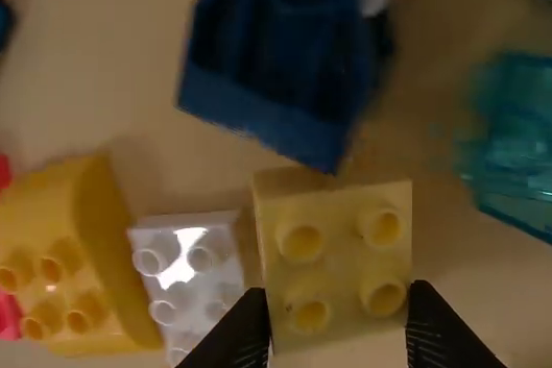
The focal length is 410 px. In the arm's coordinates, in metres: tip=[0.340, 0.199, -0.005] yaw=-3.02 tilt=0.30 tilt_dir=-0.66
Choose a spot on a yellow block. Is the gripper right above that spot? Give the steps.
Yellow block: at (62, 218)
Spot straight below the gripper: (338, 306)
Offset right in the picture ≈ -0.076 m
Offset up in the picture ≈ 0.015 m
Picture right, in the arm's axes = (cos(yaw), sin(yaw)) = (cos(-3.02), sin(-3.02)) = (-0.993, -0.121)
Picture up, in the arm's axes = (-sin(yaw), cos(yaw)) = (0.121, -0.993)
Move = offset right × picture right + offset up × picture up = -0.076 × (-0.993, -0.121) + 0.015 × (0.121, -0.993) = (0.077, -0.006) m
New position = tip + move = (0.340, 0.199) + (0.077, -0.006) = (0.417, 0.193) m
Distance to move = √(0.077² + (-0.006)²) = 0.077 m
Lined up (within 0.02 m)? 0.077 ≥ 0.02, so no
